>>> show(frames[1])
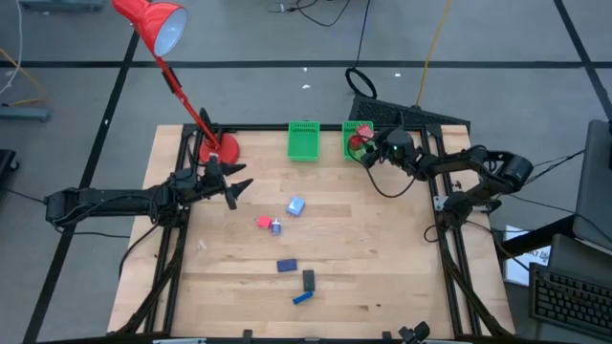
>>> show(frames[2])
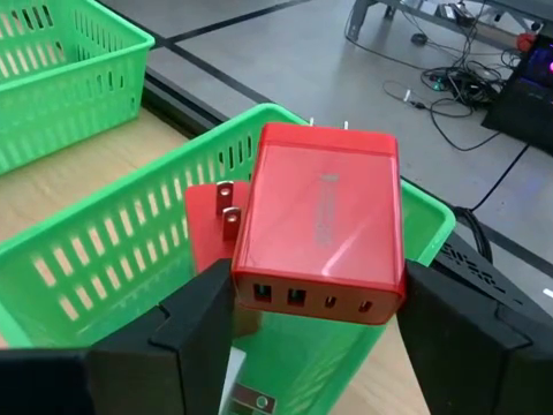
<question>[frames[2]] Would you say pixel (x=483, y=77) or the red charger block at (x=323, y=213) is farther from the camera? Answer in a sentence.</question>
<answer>Seen from the camera, of pixel (x=483, y=77) and the red charger block at (x=323, y=213) the further one is pixel (x=483, y=77).</answer>
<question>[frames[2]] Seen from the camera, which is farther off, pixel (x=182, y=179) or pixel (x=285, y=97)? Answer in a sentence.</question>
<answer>Of pixel (x=182, y=179) and pixel (x=285, y=97), the camera is farther from pixel (x=285, y=97).</answer>
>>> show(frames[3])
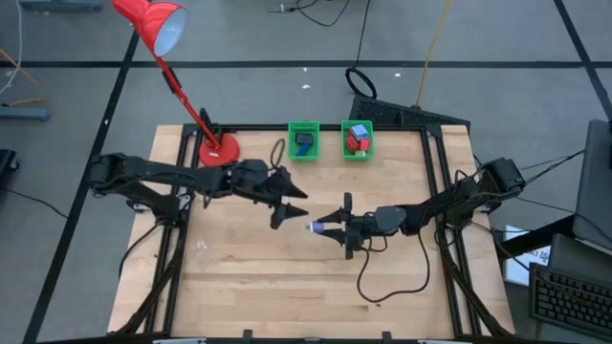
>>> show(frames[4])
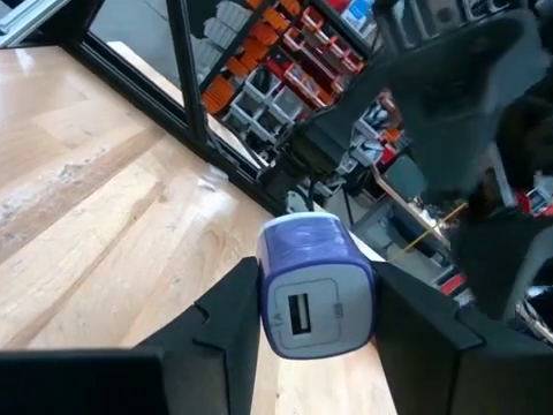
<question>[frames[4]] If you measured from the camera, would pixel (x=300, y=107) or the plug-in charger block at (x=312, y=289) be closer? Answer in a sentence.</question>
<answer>Of pixel (x=300, y=107) and the plug-in charger block at (x=312, y=289), the lower depth value goes to the plug-in charger block at (x=312, y=289).</answer>
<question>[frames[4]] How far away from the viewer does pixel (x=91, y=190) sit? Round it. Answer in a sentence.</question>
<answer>Pixel (x=91, y=190) sits 1 ft from the camera.</answer>
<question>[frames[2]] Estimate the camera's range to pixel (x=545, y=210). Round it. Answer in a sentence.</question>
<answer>Pixel (x=545, y=210) has a depth from the camera of 5 ft.</answer>
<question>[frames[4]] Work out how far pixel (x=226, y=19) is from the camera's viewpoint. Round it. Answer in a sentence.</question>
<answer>The photo places pixel (x=226, y=19) at a depth of 8 ft.</answer>
